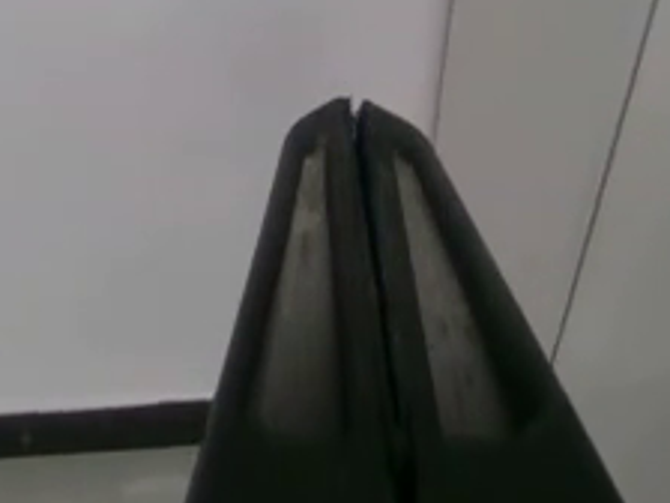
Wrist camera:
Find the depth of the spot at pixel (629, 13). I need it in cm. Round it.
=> about 41 cm
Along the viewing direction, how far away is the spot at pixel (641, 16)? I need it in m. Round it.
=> about 0.40 m
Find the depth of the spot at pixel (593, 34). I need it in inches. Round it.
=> about 18 in
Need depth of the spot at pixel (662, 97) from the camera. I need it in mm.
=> about 416 mm
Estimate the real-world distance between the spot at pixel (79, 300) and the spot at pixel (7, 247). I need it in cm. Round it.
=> about 9 cm
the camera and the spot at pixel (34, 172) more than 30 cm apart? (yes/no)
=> yes
